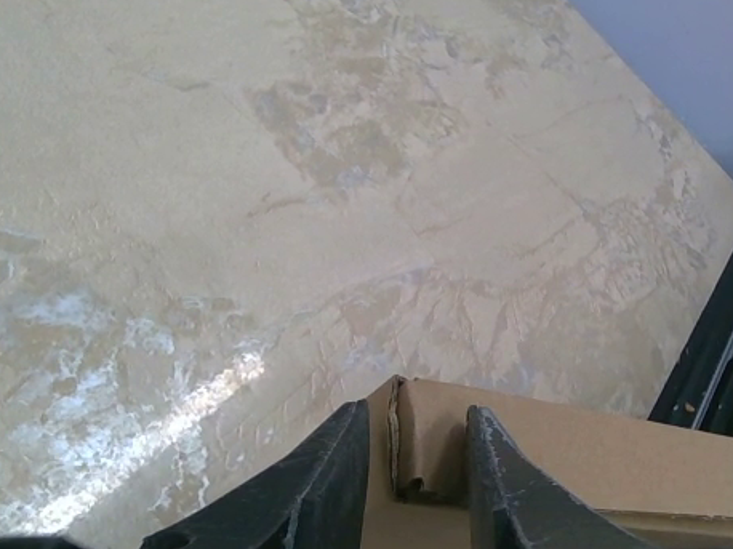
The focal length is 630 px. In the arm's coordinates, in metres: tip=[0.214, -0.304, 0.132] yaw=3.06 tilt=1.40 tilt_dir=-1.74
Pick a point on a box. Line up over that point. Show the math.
Box: pixel (687, 488)
Going straight down, the gripper lands at: (415, 420)
Offset right in the image ≈ 0.082 m
Offset up in the image ≈ -0.007 m
Image right, in the arm's axes = (cos(yaw), sin(yaw)) = (cos(3.06), sin(3.06)) = (-0.997, 0.082)
Image up, in the arm's axes = (-sin(yaw), cos(yaw)) = (-0.082, -0.997)
Move = offset right * image right + offset up * image up = 0.082 * (-0.997, 0.082) + (-0.007) * (-0.082, -0.997) = (-0.081, 0.014) m
New position = tip + move = (0.214, -0.304) + (-0.081, 0.014) = (0.133, -0.290) m
Length of the move = sqrt((-0.081)^2 + 0.014^2) = 0.082 m
Lined up before the move (within 0.02 m)? 0.082 >= 0.02, so no
